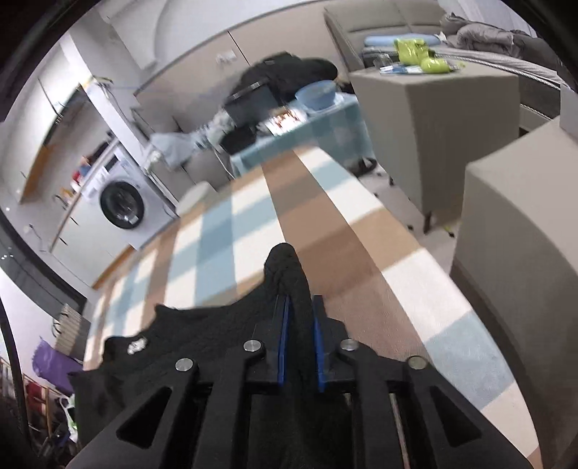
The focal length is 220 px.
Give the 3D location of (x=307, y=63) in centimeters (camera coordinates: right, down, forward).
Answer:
(5.6, -118.1, 103.8)

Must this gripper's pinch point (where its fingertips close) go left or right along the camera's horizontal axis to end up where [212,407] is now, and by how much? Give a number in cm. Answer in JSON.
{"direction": "left", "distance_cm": 2.5}

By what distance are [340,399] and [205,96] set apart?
7.262 ft

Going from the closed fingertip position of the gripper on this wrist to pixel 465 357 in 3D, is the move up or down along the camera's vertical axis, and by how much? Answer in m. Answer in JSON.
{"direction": "down", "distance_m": 0.032}

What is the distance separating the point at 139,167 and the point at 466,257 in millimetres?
1935

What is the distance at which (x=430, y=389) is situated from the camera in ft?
0.172

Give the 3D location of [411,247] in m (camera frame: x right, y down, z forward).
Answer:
(0.092, -0.002, 0.166)

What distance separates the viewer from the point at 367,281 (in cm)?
16.6

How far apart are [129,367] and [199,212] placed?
0.308 m

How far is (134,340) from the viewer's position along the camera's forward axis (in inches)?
9.35

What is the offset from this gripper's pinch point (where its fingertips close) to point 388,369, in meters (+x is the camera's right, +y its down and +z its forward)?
(0.030, 0.005, -0.064)

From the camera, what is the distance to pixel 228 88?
1.537 m

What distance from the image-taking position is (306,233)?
233 mm

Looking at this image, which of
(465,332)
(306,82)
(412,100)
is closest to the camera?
(465,332)

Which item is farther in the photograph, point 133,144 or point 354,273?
point 133,144

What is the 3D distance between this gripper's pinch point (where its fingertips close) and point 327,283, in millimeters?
57

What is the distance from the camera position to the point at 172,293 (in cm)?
27.4

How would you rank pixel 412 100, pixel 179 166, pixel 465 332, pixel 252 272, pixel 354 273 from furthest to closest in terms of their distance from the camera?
1. pixel 179 166
2. pixel 412 100
3. pixel 252 272
4. pixel 354 273
5. pixel 465 332

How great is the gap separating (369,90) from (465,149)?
300 mm

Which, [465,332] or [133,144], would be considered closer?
[465,332]

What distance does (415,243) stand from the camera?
0.166 meters

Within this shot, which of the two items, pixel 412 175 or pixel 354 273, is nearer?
pixel 354 273

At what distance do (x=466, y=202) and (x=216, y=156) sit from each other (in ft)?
4.689

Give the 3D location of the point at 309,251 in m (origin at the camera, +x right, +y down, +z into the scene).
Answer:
(0.010, 0.001, 0.215)

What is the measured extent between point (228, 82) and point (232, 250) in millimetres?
2031

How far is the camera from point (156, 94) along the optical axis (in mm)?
1333

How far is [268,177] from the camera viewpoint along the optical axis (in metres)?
0.359
